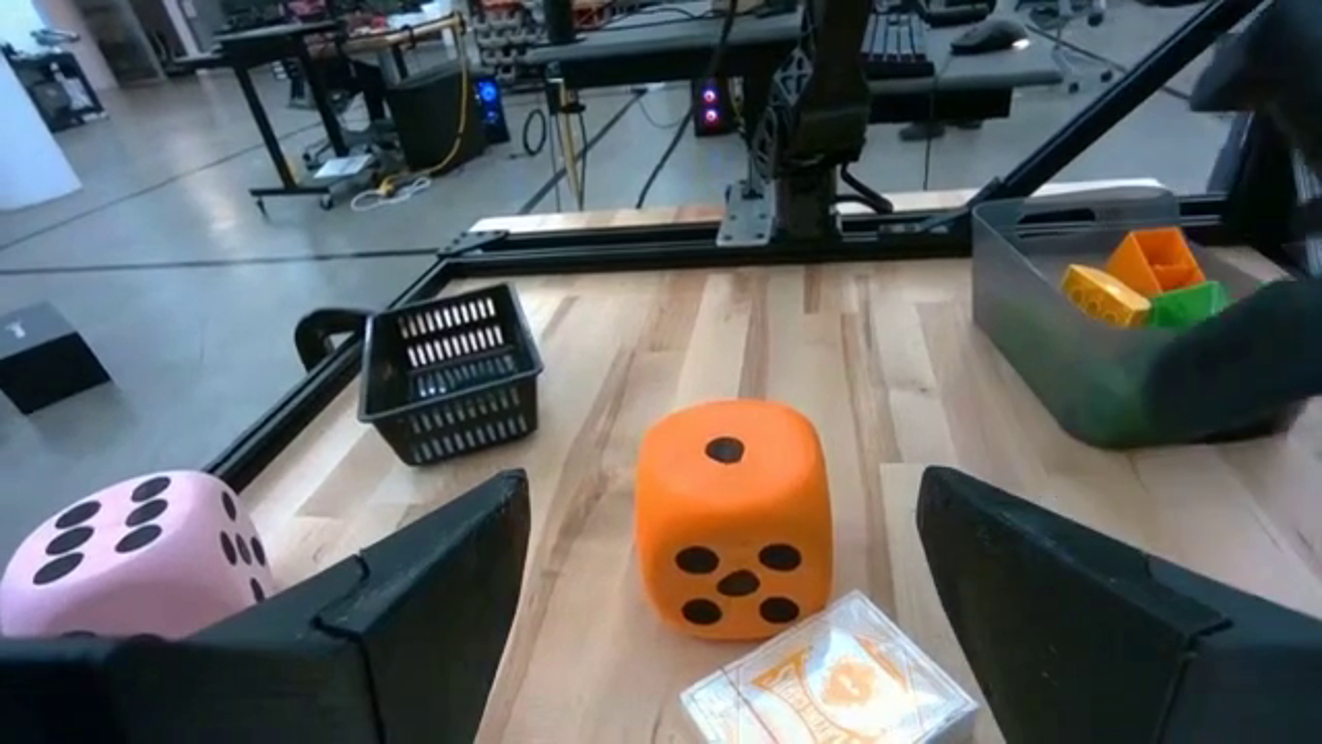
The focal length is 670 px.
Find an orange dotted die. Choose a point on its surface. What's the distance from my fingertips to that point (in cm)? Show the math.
Where the fingertips would meet: pixel (729, 495), depth ≈ 11.0 cm
Orange dotted die: pixel (732, 499), depth ≈ 26.2 cm
Forward = object depth - fingertip depth = 26.2 - 11.0 = 15.2 cm
Right of the fingertips ≈ 1.5 cm
Down from the fingertips ≈ 2.8 cm
Total distance = √(forward² + right² + down²) = √(15.2² + 1.5² + 2.8²) = 15.5 cm
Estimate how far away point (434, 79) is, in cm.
431.2
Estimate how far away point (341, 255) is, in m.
3.365
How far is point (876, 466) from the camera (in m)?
0.383
